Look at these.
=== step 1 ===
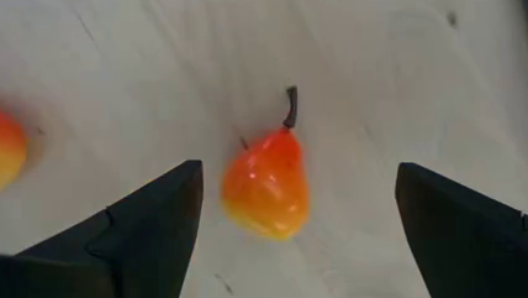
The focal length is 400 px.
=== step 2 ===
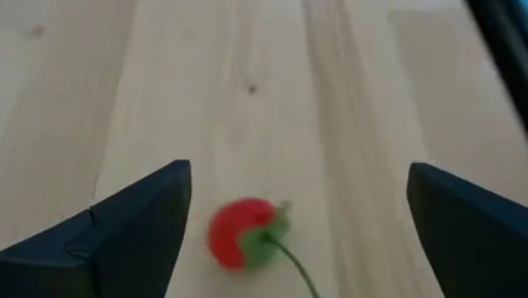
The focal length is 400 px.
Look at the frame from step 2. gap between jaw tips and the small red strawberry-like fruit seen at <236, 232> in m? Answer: 0.046 metres.
